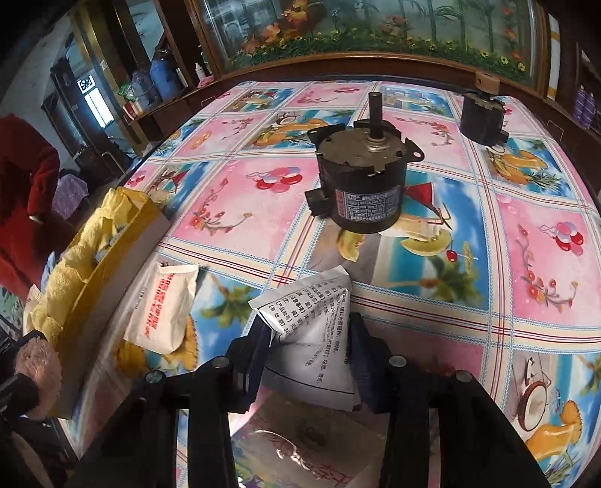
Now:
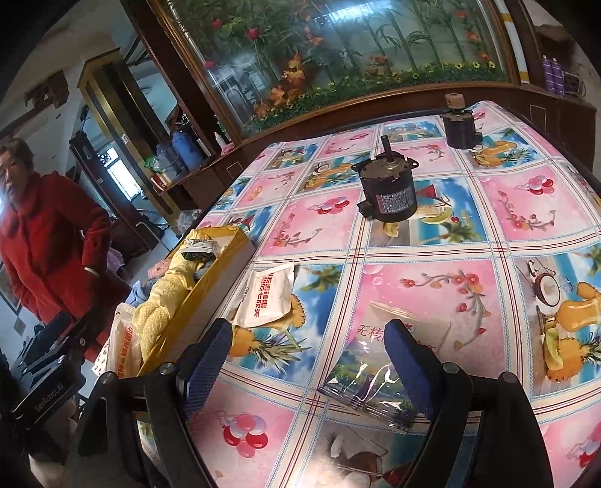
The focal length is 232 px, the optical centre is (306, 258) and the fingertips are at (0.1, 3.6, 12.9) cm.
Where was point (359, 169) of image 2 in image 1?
[320, 139]
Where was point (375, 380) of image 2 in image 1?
[264, 486]
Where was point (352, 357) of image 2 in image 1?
[238, 450]
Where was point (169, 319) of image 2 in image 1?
[59, 331]
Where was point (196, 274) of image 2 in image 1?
[95, 259]
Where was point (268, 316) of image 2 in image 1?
[156, 342]
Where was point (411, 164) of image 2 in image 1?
[410, 152]
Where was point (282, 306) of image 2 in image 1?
[172, 334]
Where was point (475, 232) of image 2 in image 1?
[476, 288]
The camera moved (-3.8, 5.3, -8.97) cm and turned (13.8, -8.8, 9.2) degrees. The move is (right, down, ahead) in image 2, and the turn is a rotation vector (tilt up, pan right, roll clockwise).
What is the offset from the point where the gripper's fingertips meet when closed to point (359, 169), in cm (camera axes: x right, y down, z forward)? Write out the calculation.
Same point in image 1: (320, 139)
Lens distortion: small
With the camera's turn undone = (320, 139) rotated by (-13.8, 8.8, -9.2) degrees = (340, 198)
Shift in y = 198 − 169 = 29 px
Pixels from centre = 198 − 258 = -60 px
Depth = (focal length × move down − pixels from centre × move ahead) ÷ shift = (232 × 5.3 − (-60) × (-8.97)) ÷ 29 = (1229.6 − 538.2) ÷ 29 = 691.4 ÷ 29 = 23.8 cm
Right of the camera ≈ 5.8 cm
Down from the camera ≈ -9.9 cm
Offset = (right, down, depth) − fingertips = (5.8, -9.9, 23.8) − (0.1, 3.6, 12.9) = (5.7, -13.5, 10.9) cm
Between the fingers? no
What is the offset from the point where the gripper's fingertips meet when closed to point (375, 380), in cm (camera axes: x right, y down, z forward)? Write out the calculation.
Same point in image 1: (264, 486)
Lens distortion: too large to triangulate
Depth by eye ≈ 13.5 cm
Right of the camera ≈ 4.6 cm
Down from the camera ≈ 8.1 cm
Offset = (right, down, depth) − fingertips = (4.6, 8.1, 13.5) − (0.1, 3.6, 12.9) = (4.5, 4.5, 0.6) cm
Between the fingers? no
